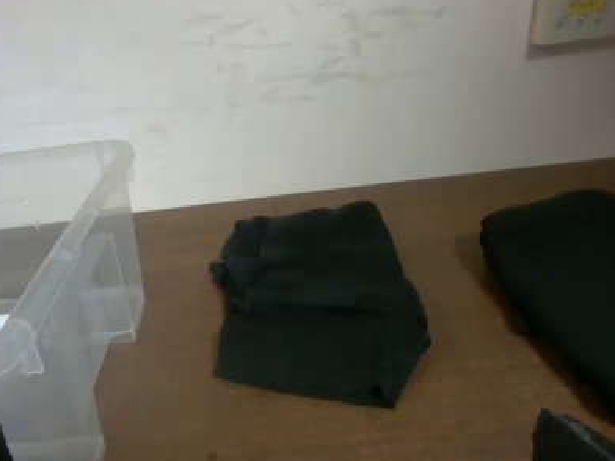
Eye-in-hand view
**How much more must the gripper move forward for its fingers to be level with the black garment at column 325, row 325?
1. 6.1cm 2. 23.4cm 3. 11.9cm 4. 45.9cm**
2

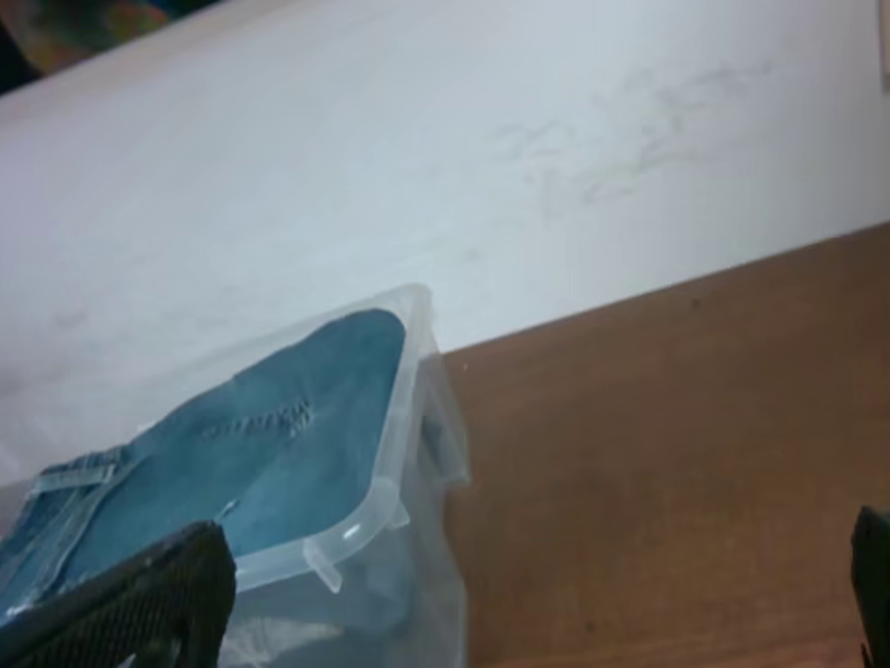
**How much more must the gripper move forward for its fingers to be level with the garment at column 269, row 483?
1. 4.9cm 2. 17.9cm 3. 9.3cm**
2

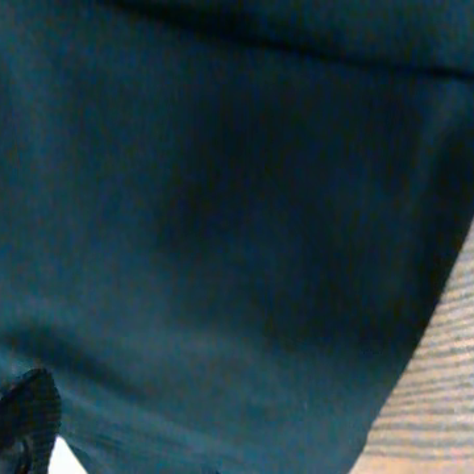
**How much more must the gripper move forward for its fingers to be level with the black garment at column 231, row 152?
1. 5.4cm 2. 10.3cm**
1

